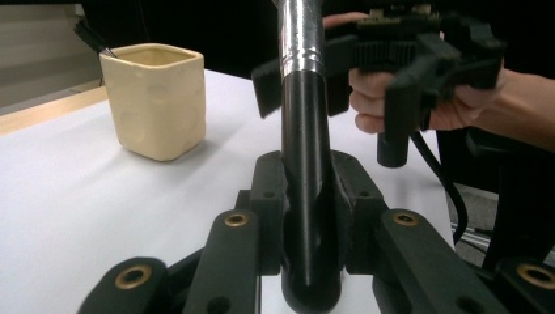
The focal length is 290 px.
depth excess of the spot at (81,76) over the handle near (308,196): 1340 millimetres.
the spot at (388,267) depth estimate: 66 millimetres.
the spot at (377,166) vs the spot at (187,109) closest: The spot at (187,109).
